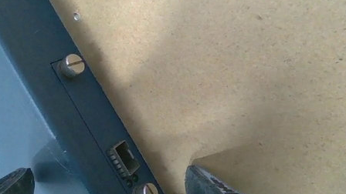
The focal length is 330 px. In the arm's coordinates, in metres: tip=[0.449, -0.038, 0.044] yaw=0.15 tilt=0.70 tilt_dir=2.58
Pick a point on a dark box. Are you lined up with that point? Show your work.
Dark box: pixel (104, 136)
Spot straight below the gripper: (110, 172)
Offset right in the picture ≈ -0.008 m
Offset up in the picture ≈ 0.011 m
Picture right, in the arm's axes = (cos(yaw), sin(yaw)) = (cos(0.15), sin(0.15)) = (0.989, 0.149)
Picture up, in the arm's axes = (-sin(yaw), cos(yaw)) = (-0.149, 0.989)
Move = offset right · picture right + offset up · picture up = -0.008 · (0.989, 0.149) + 0.011 · (-0.149, 0.989) = (-0.010, 0.010) m
Goal = tip + move = (0.449, -0.038) + (-0.010, 0.010) = (0.439, -0.028) m
Length of the move = √((-0.010)² + 0.010²) = 0.014 m
Lined up (within 0.02 m)? 0.014 < 0.02, so yes
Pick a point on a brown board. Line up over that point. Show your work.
Brown board: pixel (274, 44)
Spot straight below the gripper: (110, 172)
Offset right in the picture ≈ 0.055 m
Offset up in the picture ≈ 0.058 m
Picture right, in the arm's axes = (cos(yaw), sin(yaw)) = (cos(0.15), sin(0.15)) = (0.989, 0.149)
Picture up, in the arm's axes = (-sin(yaw), cos(yaw)) = (-0.149, 0.989)
Move = offset right · picture right + offset up · picture up = 0.055 · (0.989, 0.149) + 0.058 · (-0.149, 0.989) = (0.046, 0.066) m
Goal = tip + move = (0.449, -0.038) + (0.046, 0.066) = (0.495, 0.028) m
Length of the move = √(0.046² + 0.066²) = 0.080 m
Lined up to begin with (within 0.02 m)? 0.080 ≥ 0.02, so no
